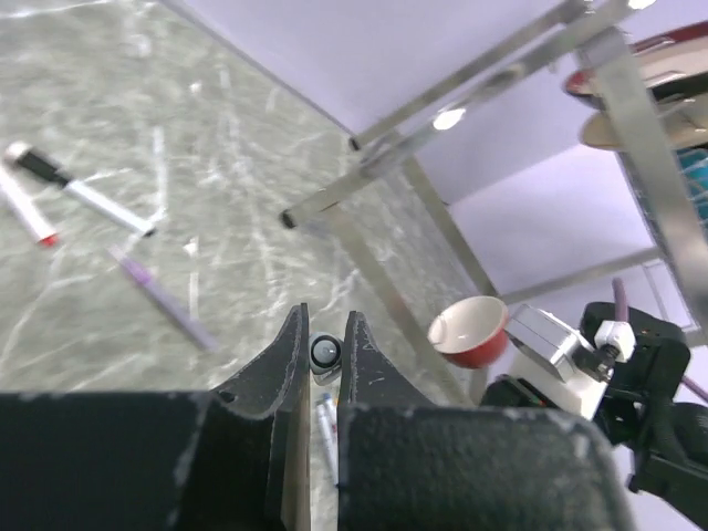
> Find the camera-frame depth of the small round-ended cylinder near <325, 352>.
10.6 centimetres.
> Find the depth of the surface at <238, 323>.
41.3 centimetres.
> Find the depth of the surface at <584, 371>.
25.7 centimetres.
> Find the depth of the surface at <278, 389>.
8.1 centimetres.
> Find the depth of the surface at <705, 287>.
42.0 centimetres.
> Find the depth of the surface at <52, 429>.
3.3 centimetres.
